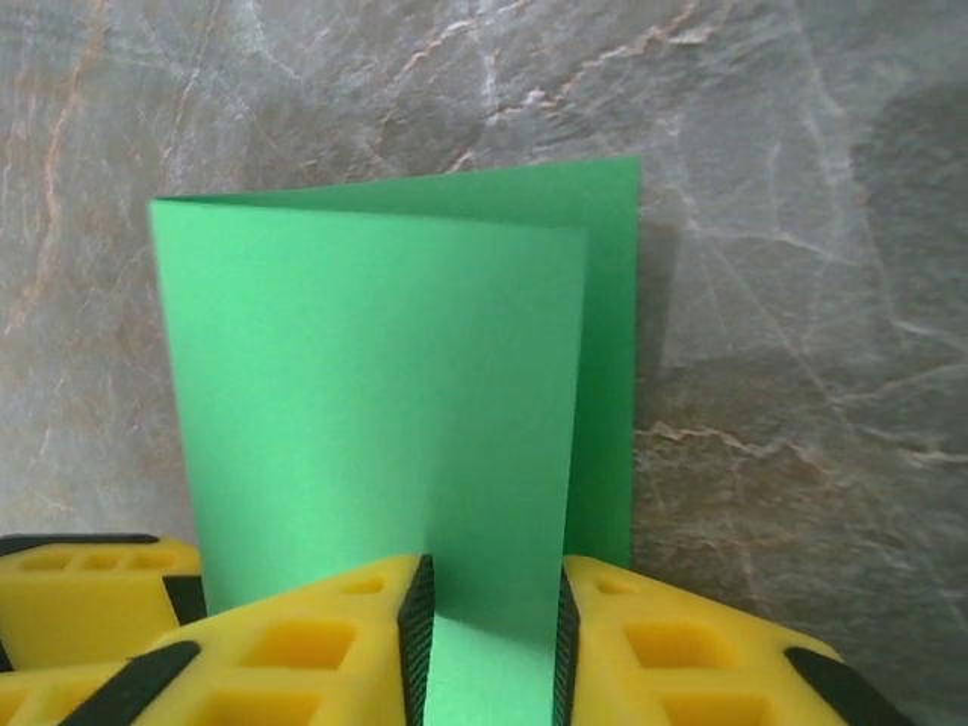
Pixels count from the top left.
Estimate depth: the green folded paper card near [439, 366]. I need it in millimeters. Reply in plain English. It's 84 millimeters away.
